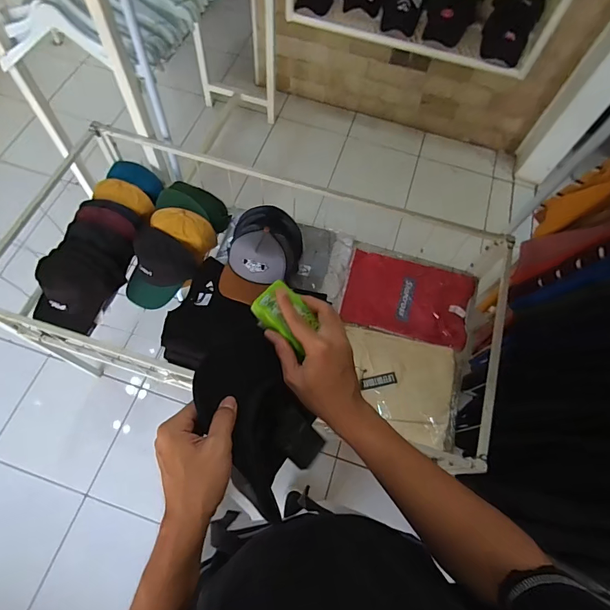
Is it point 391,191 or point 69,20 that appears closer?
point 69,20

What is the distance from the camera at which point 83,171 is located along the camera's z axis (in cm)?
134.3

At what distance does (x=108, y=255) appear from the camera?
1.03 metres

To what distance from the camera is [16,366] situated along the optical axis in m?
1.46

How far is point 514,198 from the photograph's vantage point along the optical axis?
1934 mm

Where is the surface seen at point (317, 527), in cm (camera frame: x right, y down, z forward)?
(1.3, 23.3, 38.6)

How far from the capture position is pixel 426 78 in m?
1.90

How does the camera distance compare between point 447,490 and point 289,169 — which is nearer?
point 447,490

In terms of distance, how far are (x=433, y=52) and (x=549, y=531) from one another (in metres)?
1.66

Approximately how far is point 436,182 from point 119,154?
60.96 inches

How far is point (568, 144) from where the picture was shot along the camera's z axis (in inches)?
66.81

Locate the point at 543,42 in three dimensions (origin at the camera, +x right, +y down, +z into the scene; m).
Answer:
(0.833, -0.917, 1.392)

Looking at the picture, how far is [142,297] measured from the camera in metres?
1.06

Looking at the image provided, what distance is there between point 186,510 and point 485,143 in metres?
2.25

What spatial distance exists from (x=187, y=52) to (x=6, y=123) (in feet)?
3.44

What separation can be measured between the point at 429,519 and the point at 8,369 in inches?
65.90

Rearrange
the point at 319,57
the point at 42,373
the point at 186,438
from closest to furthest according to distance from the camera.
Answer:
the point at 186,438
the point at 42,373
the point at 319,57

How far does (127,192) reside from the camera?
3.630ft

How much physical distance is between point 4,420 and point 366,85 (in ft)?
7.29

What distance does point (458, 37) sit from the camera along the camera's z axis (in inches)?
59.81

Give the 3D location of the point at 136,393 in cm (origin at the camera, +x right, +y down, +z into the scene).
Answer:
(-66.5, 35.3, 146.6)

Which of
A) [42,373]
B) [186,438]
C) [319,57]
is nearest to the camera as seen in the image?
[186,438]

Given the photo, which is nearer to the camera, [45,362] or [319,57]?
[45,362]
